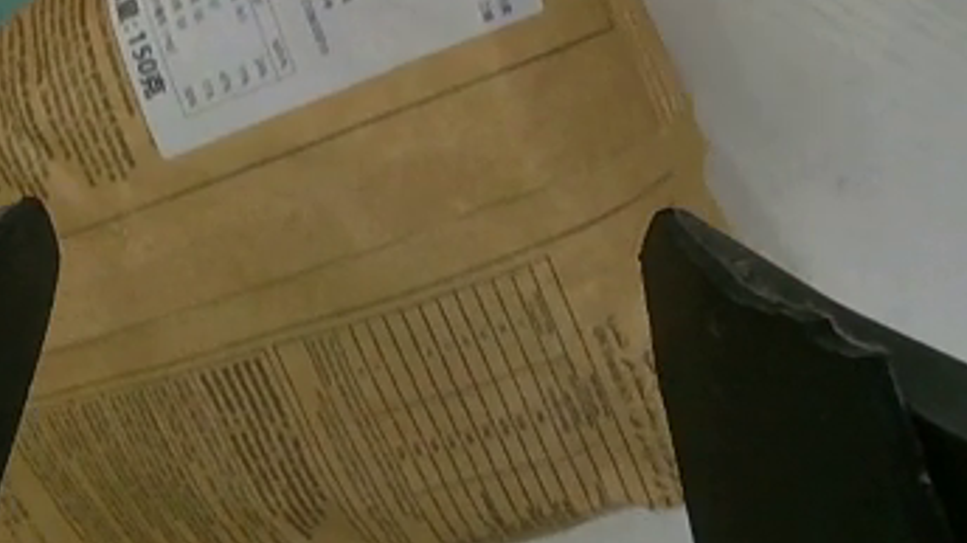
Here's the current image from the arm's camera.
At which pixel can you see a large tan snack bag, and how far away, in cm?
(307,206), 23.6 cm
